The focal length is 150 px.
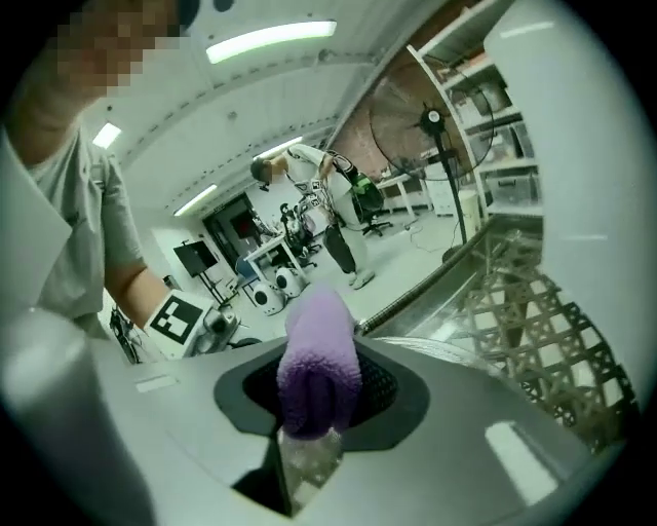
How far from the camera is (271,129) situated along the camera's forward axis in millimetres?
2567

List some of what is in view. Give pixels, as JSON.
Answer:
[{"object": "bunched purple cloth", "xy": [320, 350]}]

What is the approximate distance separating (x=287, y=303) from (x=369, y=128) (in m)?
3.595

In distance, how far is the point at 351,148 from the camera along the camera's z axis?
11.231 ft

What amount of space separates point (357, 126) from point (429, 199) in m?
2.261

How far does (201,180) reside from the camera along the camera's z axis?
2.728m

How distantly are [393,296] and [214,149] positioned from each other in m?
3.656

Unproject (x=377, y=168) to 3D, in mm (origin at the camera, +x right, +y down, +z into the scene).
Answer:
(1119, -2037, 3131)

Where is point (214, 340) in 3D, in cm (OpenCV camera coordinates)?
(-14.1, 10.2, 15.2)

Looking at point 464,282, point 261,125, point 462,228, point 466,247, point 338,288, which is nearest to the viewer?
point 464,282

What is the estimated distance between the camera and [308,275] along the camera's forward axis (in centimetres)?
247.6

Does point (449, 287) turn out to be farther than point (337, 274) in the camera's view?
No

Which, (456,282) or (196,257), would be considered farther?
(196,257)

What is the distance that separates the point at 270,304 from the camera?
5.784ft

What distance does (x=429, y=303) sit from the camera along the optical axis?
189mm

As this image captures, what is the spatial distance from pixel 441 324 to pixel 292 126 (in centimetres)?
417.8

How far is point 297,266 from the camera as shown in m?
2.083

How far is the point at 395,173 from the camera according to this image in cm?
239.1
